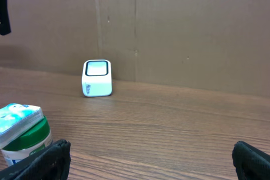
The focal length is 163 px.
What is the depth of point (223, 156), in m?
0.327
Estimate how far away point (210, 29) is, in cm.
53.2
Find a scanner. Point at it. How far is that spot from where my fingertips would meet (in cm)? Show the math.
Where the fingertips would meet: pixel (155, 149), depth ~ 9.5 cm
Scanner: pixel (97, 78), depth ~ 50.8 cm
Ahead = object depth - fingertip depth = 50.8 - 9.5 = 41.3 cm
Right of the fingertips ~ -18.1 cm
Down from the fingertips ~ -7.0 cm
Straight-line distance = sqrt(ahead**2 + right**2 + down**2) = sqrt(41.3**2 + (-18.1)**2 + (-7.0)**2) = 45.6 cm
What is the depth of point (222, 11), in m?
0.504
